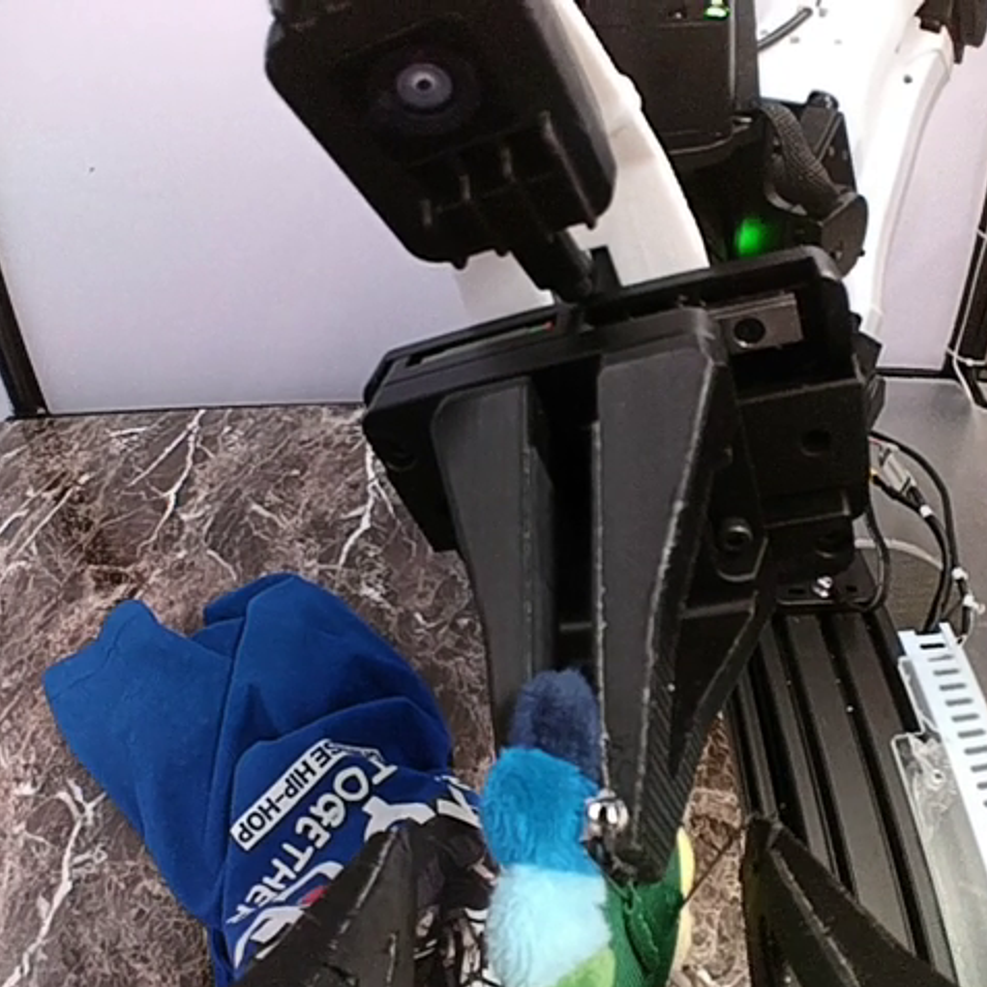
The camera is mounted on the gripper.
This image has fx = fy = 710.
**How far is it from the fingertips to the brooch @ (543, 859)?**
0.025 meters away.

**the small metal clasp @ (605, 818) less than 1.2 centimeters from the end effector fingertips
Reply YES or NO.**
NO.

